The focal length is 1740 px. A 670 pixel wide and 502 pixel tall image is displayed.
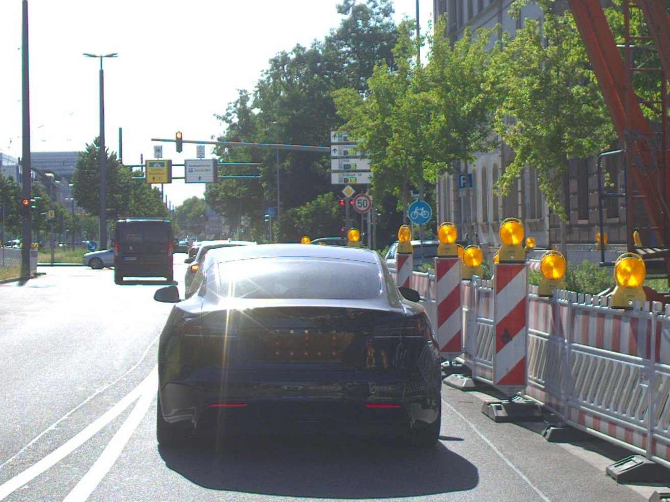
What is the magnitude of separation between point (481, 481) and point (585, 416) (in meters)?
2.14

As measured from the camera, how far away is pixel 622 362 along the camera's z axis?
11993 mm

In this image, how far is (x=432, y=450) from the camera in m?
12.0

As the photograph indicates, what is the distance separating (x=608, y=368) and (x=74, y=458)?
3.77 m

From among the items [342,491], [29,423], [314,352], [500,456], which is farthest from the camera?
[29,423]

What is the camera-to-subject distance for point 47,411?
49.1 ft

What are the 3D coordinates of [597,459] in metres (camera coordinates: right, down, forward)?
(1.83, 1.45, 12.18)

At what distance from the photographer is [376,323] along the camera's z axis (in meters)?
11.2

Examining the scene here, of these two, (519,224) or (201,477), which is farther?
(519,224)

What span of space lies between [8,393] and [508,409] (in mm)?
4971

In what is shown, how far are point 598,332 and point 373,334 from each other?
84.5 inches

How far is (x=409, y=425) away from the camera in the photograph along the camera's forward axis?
1119 cm

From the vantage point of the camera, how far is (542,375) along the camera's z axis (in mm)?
14623

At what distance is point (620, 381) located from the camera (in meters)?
12.0

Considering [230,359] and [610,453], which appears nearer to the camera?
[230,359]

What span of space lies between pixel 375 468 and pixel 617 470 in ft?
5.28

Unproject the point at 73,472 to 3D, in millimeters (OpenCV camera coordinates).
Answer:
(-1662, 1394, 11043)

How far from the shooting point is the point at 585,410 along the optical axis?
12.9 metres

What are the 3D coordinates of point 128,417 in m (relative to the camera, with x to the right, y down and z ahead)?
(-1.72, 1.38, 14.51)

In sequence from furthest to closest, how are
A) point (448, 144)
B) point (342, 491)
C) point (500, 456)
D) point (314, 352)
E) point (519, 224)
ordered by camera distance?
point (519, 224)
point (448, 144)
point (500, 456)
point (314, 352)
point (342, 491)

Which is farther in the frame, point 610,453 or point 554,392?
point 554,392

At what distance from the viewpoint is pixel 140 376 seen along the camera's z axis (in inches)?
728

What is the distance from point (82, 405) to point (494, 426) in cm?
370
